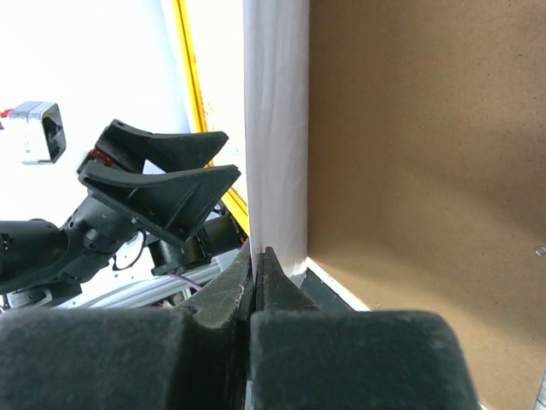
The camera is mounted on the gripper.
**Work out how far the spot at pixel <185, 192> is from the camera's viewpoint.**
About 28.6 cm from the camera.

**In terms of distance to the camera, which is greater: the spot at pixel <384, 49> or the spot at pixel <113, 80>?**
It's the spot at pixel <113, 80>.

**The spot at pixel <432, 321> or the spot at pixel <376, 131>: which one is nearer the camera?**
Going with the spot at pixel <432, 321>.

